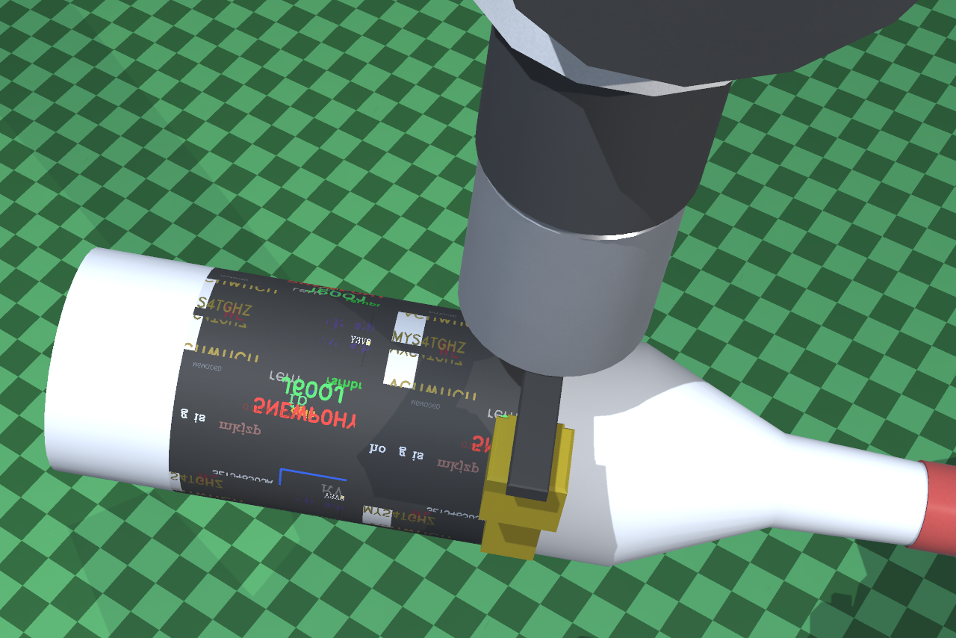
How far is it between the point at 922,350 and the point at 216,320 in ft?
5.377

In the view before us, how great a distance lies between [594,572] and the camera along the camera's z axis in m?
1.869

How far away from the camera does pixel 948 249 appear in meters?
2.128

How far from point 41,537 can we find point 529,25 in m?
1.688

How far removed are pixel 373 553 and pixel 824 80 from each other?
962 millimetres

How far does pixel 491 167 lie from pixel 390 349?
0.366 ft

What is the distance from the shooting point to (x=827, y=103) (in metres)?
2.299

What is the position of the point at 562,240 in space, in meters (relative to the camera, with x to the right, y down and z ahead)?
(0.022, -0.020, 0.427)

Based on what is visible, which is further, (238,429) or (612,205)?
(238,429)

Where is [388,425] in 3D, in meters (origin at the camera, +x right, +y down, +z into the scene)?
(-0.028, 0.033, 0.514)

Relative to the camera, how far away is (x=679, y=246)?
215.5 centimetres

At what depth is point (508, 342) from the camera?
468mm

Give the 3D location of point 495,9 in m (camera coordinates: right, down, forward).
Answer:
(0.004, -0.071, 0.375)

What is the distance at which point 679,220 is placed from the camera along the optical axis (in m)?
0.443

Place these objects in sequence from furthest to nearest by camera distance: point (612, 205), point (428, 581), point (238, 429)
point (428, 581) > point (238, 429) > point (612, 205)

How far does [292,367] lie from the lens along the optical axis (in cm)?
51.5

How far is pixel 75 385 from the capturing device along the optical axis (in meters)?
0.514

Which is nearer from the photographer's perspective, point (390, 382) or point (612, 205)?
point (612, 205)

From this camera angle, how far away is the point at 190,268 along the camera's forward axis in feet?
1.772

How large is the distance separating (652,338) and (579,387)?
1.557 meters

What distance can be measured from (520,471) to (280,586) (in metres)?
1.469

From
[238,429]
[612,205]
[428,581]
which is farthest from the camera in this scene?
[428,581]
